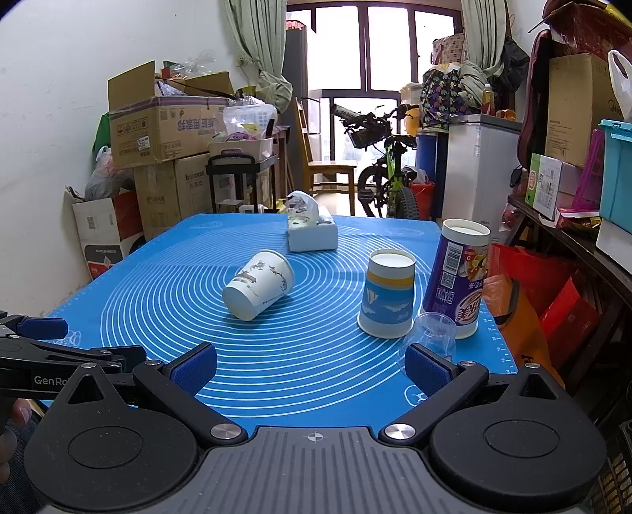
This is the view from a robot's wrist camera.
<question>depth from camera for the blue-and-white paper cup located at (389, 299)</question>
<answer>about 0.286 meters</answer>
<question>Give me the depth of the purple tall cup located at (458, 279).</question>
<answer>about 0.270 meters</answer>
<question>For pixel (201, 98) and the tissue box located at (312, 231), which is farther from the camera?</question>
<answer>pixel (201, 98)</answer>
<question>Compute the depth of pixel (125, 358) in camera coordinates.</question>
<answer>about 0.144 meters</answer>
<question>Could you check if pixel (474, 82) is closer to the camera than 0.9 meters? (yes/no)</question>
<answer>no</answer>
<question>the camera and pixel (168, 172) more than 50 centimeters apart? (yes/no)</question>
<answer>yes</answer>
